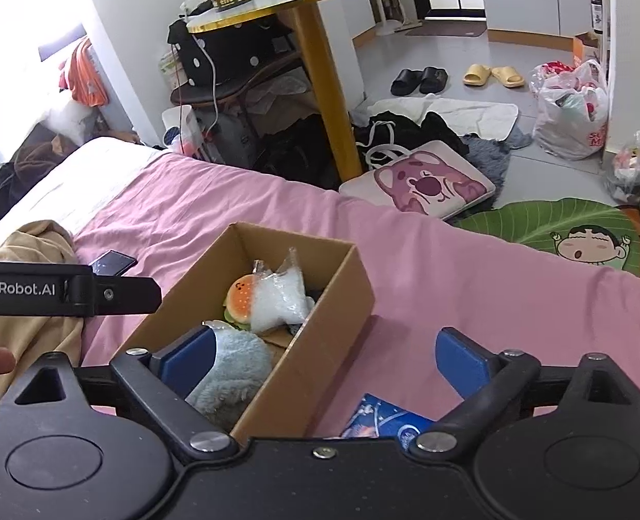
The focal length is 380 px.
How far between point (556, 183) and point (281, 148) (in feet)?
2.998

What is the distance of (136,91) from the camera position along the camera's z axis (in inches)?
50.75

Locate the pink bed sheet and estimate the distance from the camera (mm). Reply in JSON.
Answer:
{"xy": [494, 280], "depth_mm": 350}

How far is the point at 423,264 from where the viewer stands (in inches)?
15.30

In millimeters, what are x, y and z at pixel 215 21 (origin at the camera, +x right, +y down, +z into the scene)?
(-205, -456, 617)

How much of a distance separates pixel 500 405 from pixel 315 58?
3.135 ft

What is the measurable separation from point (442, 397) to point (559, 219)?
86.5cm

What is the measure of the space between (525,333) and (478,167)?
37.72 inches

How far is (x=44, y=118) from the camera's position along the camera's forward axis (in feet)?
6.021

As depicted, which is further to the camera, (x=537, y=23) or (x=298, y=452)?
(x=537, y=23)

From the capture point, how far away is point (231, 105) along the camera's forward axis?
1.201 m

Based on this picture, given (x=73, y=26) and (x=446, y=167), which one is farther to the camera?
(x=73, y=26)

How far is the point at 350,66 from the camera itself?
5.134 ft

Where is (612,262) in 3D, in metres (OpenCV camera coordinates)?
(0.739, 0.017, 0.765)

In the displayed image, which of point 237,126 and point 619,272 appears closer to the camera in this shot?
point 619,272

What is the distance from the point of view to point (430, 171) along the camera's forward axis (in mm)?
1045

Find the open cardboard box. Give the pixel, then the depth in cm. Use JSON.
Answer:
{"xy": [313, 352], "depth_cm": 28.1}

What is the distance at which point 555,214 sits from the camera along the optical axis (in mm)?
929

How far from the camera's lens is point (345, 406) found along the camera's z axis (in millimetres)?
311
